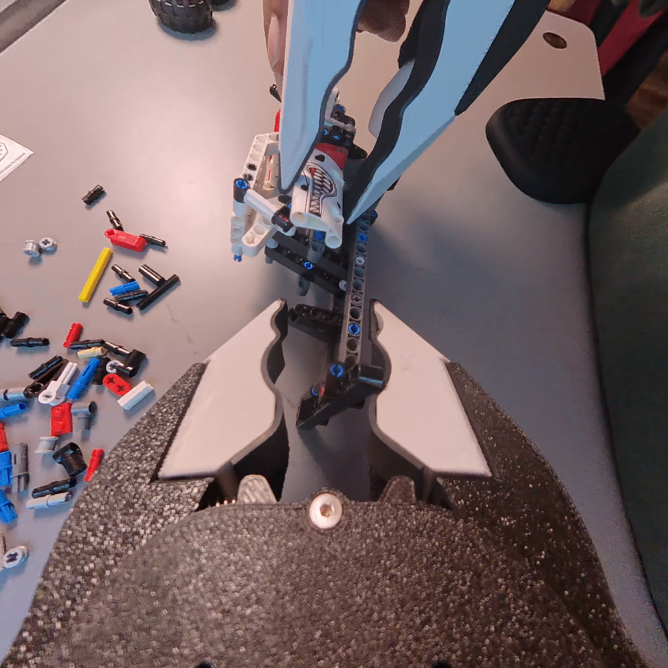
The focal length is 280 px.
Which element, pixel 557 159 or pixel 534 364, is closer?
pixel 534 364

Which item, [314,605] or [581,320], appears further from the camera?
[581,320]

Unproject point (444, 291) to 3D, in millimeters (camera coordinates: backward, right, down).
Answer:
(-220, 87, -34)

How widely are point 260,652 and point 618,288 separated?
0.290m

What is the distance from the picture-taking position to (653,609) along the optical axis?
0.164 metres

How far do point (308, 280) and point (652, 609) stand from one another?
10.95 inches

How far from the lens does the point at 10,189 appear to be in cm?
19.4

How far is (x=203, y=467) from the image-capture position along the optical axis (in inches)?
2.48

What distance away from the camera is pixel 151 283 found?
0.187m

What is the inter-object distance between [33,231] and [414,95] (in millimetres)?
245

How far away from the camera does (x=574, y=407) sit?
0.661 feet

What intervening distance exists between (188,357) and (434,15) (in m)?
0.198

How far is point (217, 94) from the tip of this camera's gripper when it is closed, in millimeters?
252

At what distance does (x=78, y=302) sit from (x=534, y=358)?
316 millimetres

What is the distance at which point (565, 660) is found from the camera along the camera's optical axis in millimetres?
37

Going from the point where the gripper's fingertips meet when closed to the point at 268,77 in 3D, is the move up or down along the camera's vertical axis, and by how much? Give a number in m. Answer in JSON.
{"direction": "up", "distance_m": 0.236}

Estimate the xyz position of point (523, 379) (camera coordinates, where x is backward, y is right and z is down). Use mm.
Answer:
(-203, 137, 33)

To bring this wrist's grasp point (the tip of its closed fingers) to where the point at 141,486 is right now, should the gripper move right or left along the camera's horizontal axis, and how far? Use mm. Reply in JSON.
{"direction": "left", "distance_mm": 41}

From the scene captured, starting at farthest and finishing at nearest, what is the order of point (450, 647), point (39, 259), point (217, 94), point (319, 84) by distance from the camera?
point (217, 94), point (39, 259), point (319, 84), point (450, 647)

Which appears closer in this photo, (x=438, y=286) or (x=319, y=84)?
(x=319, y=84)

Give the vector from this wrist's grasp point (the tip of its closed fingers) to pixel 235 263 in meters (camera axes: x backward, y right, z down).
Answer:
(-0.049, -0.071, -0.036)

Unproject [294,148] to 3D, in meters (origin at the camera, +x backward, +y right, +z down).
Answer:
(-0.114, -0.016, -0.076)

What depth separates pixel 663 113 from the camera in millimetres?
212

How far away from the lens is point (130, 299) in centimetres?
17.8

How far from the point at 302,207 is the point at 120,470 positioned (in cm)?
10.4

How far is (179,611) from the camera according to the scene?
4.1 cm

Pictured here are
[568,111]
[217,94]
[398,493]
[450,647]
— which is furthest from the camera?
[568,111]
